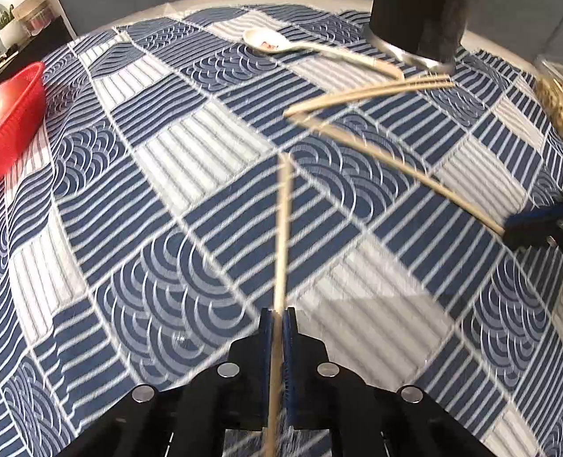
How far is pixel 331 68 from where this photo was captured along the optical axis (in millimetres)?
209

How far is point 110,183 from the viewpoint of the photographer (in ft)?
0.53

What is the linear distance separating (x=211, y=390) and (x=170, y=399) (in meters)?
0.01

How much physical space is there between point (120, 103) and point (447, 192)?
274 millimetres

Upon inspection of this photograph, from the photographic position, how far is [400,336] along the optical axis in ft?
0.40

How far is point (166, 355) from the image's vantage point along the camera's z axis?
117 mm

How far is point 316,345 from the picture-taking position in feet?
0.29

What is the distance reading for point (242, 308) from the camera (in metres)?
0.13

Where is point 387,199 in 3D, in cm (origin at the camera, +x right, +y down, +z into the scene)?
(6.3, -1.8, 15.3)

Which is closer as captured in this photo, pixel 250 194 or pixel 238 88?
pixel 250 194

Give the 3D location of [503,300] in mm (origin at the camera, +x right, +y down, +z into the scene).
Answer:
(142, 42, 125)

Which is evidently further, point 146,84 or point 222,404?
point 146,84

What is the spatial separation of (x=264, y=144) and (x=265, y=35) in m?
0.15

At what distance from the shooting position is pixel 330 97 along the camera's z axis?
187 millimetres

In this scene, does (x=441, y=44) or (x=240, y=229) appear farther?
(x=441, y=44)

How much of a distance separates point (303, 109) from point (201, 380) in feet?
0.58

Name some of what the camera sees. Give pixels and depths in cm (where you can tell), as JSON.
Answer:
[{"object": "dark holder", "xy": [426, 6]}, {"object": "red basket", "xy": [16, 108]}, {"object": "metal utensil", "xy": [408, 54], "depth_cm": 21.6}, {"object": "white spoon", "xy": [270, 42], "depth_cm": 22.3}, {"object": "wooden chopstick", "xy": [283, 226], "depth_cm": 14.5}, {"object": "blue patterned tablecloth", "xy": [142, 209], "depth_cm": 15.1}]

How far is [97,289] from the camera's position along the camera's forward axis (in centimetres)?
13.0
